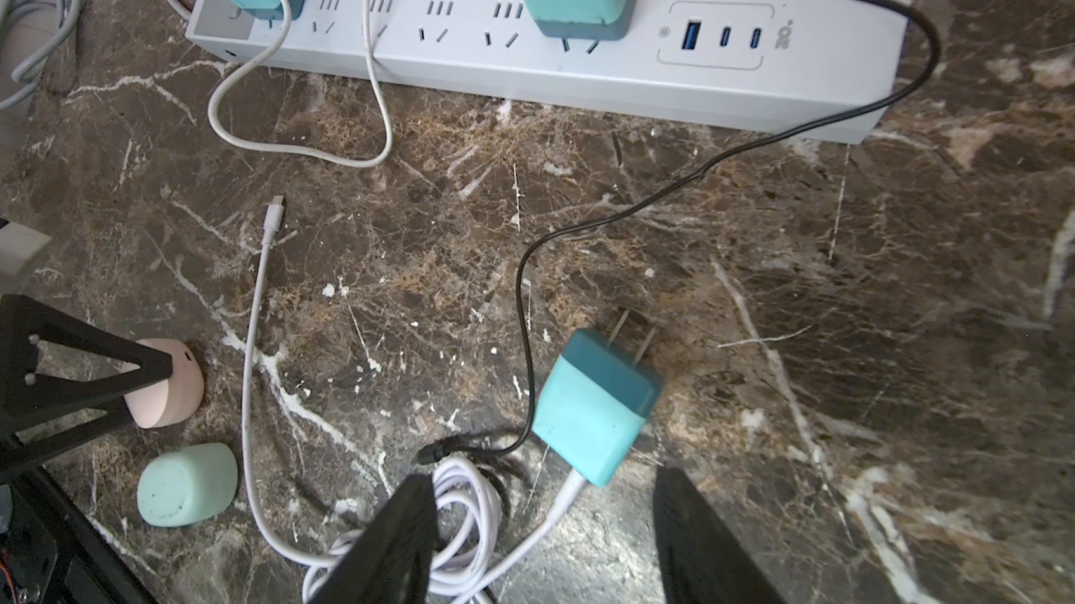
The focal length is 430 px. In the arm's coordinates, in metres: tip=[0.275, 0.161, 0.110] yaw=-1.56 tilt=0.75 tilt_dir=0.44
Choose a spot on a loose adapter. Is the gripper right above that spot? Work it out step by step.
Loose adapter: at (602, 402)
Going straight down, the gripper lands at: (616, 434)
Error right in the picture ≈ -0.005 m
Error up in the picture ≈ 0.011 m
Picture right, in the arm's axes = (cos(yaw), sin(yaw)) = (cos(-1.56), sin(-1.56)) = (0.011, -1.000)
Picture up, in the arm's axes = (-sin(yaw), cos(yaw)) = (1.000, 0.011)
Move = error right × picture right + error up × picture up = -0.005 × (0.011, -1.000) + 0.011 × (1.000, 0.011) = (0.011, 0.005) m
Goal = tip + move = (0.275, 0.161) + (0.011, 0.005) = (0.286, 0.166) m
Distance to move = √(0.011² + 0.005²) = 0.012 m
Lined up (within 0.02 m)? 0.012 < 0.02, so yes
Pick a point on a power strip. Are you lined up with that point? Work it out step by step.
Power strip: at (596, 71)
Going straight down, the gripper lands at: (616, 434)
Error right in the picture ≈ -0.002 m
Error up in the picture ≈ 0.139 m
Picture right, in the arm's axes = (cos(yaw), sin(yaw)) = (cos(-1.56), sin(-1.56)) = (0.011, -1.000)
Picture up, in the arm's axes = (-sin(yaw), cos(yaw)) = (1.000, 0.011)
Move = error right × picture right + error up × picture up = -0.002 × (0.011, -1.000) + 0.139 × (1.000, 0.011) = (0.139, 0.004) m
Goal = tip + move = (0.275, 0.161) + (0.139, 0.004) = (0.414, 0.165) m
Distance to move = √(0.139² + 0.004²) = 0.139 m
Lined up (within 0.02 m)? 0.139 ≥ 0.02, so no
